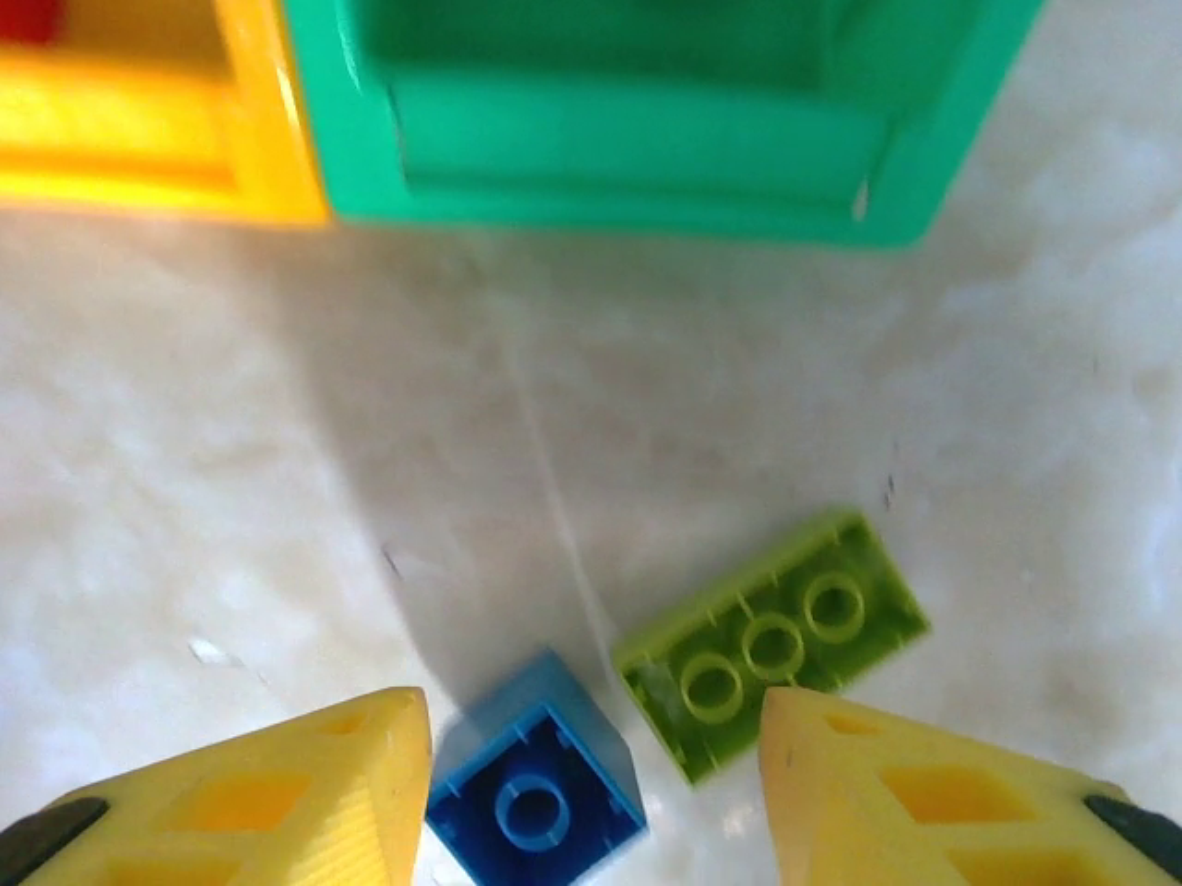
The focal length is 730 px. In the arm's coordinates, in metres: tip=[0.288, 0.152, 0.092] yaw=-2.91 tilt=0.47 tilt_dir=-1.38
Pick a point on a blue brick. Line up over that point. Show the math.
Blue brick: at (538, 796)
Spot straight below the gripper: (587, 603)
Error right in the image ≈ -0.010 m
Error up in the image ≈ -0.031 m
Image right, in the arm's axes = (cos(yaw), sin(yaw)) = (cos(-2.91), sin(-2.91)) = (-0.973, -0.230)
Image up, in the arm's axes = (-sin(yaw), cos(yaw)) = (0.230, -0.973)
Move = error right · image right + error up · image up = -0.010 · (-0.973, -0.230) + (-0.031) · (0.230, -0.973) = (0.003, 0.032) m
Target = tip + move = (0.288, 0.152) + (0.003, 0.032) = (0.291, 0.184) m
Length of the move = √(0.003² + 0.032²) = 0.032 m
Lined up before the move (within 0.02 m)? 0.032 ≥ 0.02, so no
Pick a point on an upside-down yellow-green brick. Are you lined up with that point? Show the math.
Upside-down yellow-green brick: at (774, 643)
Spot straight below the gripper: (587, 603)
Error right in the image ≈ 0.042 m
Error up in the image ≈ -0.007 m
Image right, in the arm's axes = (cos(yaw), sin(yaw)) = (cos(-2.91), sin(-2.91)) = (-0.973, -0.230)
Image up, in the arm's axes = (-sin(yaw), cos(yaw)) = (0.230, -0.973)
Move = error right · image right + error up · image up = 0.042 · (-0.973, -0.230) + (-0.007) · (0.230, -0.973) = (-0.042, -0.003) m
Target = tip + move = (0.288, 0.152) + (-0.042, -0.003) = (0.246, 0.149) m
Length of the move = √((-0.042)² + (-0.003)²) = 0.042 m
Lined up (within 0.02 m)? 0.042 ≥ 0.02, so no
